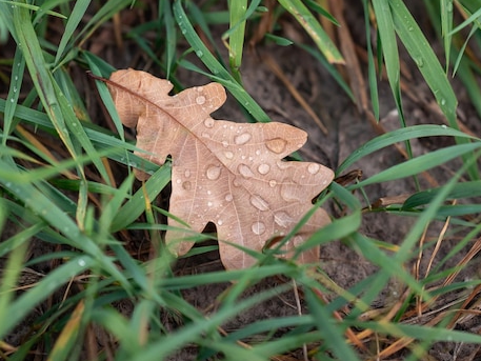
Q1. Estimate the physical length of the brown dry leaf fragment from the picture. Measure in centimetres. Roughly is fine.
A1. 10 cm

Q2. Does the width of the brown dry leaf fragment exceed 4 cm?
A2. yes

